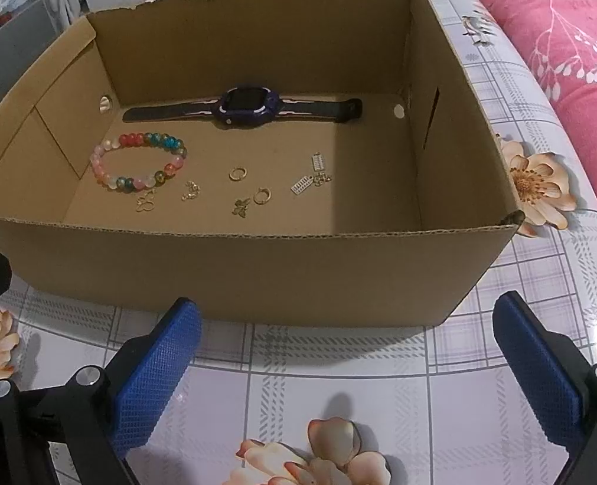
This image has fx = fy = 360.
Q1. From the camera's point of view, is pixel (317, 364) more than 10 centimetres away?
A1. Yes.

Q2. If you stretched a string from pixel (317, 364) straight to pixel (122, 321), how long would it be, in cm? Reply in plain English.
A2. I'd say 12.9 centimetres.

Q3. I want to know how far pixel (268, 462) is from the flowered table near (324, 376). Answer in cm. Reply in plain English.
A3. The distance is about 5.9 centimetres.

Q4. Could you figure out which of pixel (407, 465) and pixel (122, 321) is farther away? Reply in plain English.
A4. Pixel (122, 321) is the farther one.

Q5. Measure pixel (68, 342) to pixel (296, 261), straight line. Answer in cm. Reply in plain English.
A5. Somewhere around 19.6 centimetres.

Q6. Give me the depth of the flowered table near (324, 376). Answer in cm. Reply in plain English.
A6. The depth is 19.1 centimetres.

